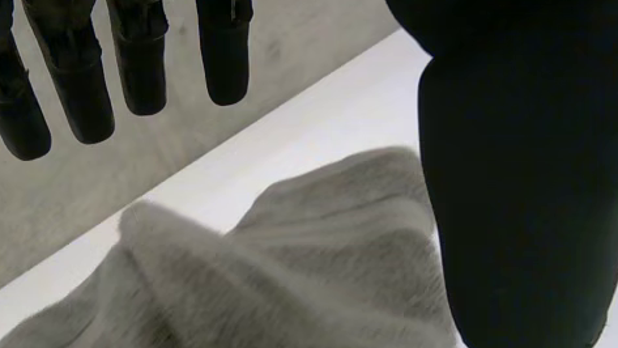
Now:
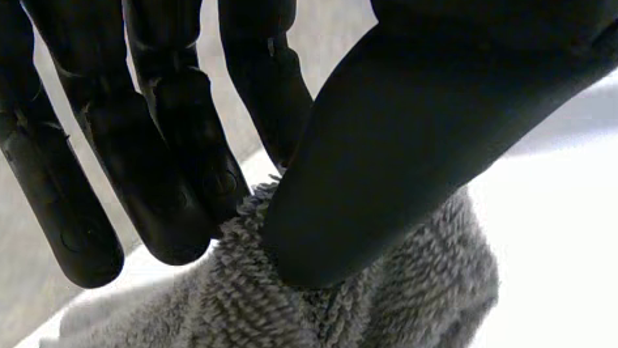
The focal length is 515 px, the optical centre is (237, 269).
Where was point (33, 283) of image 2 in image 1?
[109, 173]
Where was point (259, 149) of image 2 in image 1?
[336, 69]
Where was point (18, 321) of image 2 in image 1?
[93, 207]
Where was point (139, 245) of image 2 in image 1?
[210, 150]
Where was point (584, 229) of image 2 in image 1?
out of view
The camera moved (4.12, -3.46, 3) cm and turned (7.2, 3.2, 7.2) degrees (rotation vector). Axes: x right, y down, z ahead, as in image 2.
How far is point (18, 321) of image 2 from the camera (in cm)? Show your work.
In image 1: (93, 207)
Lens distortion: small
Without the rotation = (93, 207) rotated by (-7.2, -3.2, -7.2) degrees = (60, 292)
Disparity in x = 60 - 18 = 42 px
Pixels from centre = 60 - 237 = -177 px
Depth = (focal length · move right - pixels from centre · move ahead) / disparity = (515 · 4.12 - (-177) · 3) / 42 = (2121.8 - (-531)) / 42 = 2652.8 / 42 = 63.2 cm
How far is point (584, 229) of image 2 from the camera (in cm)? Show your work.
In image 1: out of view, so can't triangulate
Depth ≈ 34.4 cm
